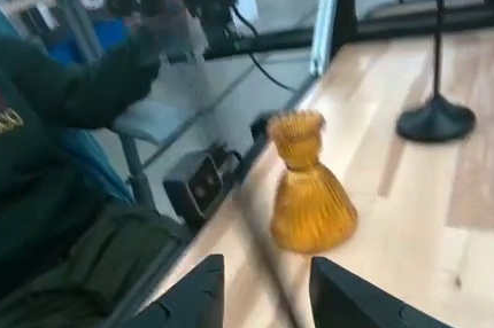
TCP to the amber candle holder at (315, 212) along tool axis:
16 cm.
the amber candle holder lateral offset from jaws:
5 cm to the right.
